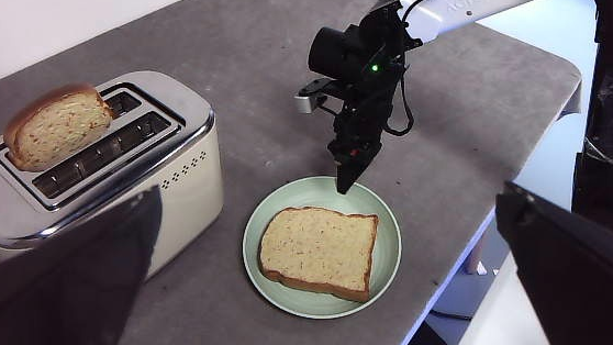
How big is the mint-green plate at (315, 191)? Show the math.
Physical size ≈ 19.9 cm
Edge pixels: (243, 247), (400, 247)
Size in pixels = 400 - 243 = 157 px
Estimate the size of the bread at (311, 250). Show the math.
Physical size ≈ 13.9 cm
Edge pixels: (260, 244), (371, 258)
Size in pixels = sqrt((371 - 260)^2 + (258 - 244)^2) = 112 px
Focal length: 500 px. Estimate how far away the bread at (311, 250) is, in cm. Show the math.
Distance = focal length * physical size / size in pixels = 500 * 13.9 / 112 = 62.1 cm
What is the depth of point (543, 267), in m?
0.111
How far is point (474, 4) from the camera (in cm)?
55.4
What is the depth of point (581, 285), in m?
0.098
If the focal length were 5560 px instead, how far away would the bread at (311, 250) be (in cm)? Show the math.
Distance = focal length * physical size / size in pixels = 5560 * 13.9 / 112 = 690.0 cm
